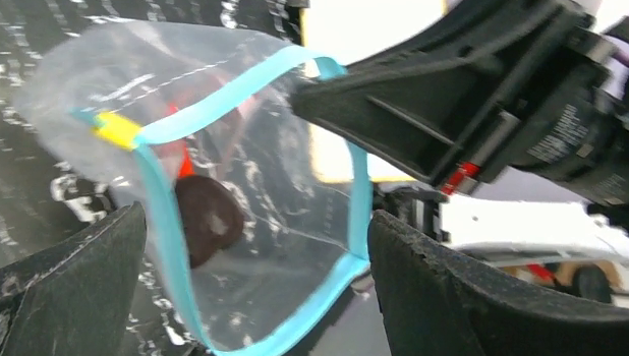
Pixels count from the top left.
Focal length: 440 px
Could you estimate how far the spot at pixel (x=406, y=49) is from the camera in cm? 22.0 cm
What depth would a depth sensor at the camera report for the spot at pixel (x=537, y=58) in cm? 20.3 cm
From the camera, how far is the spot at pixel (x=224, y=256) in cm? 48.5 cm
how far away is the spot at pixel (x=394, y=285) from the camera in this shot
Answer in cm. 12.1 cm
